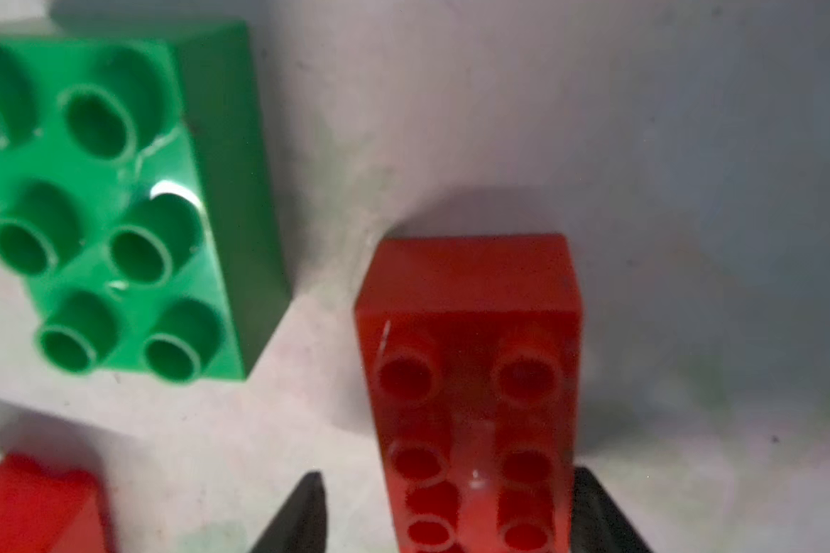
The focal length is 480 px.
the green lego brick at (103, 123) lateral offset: Left 4 centimeters.
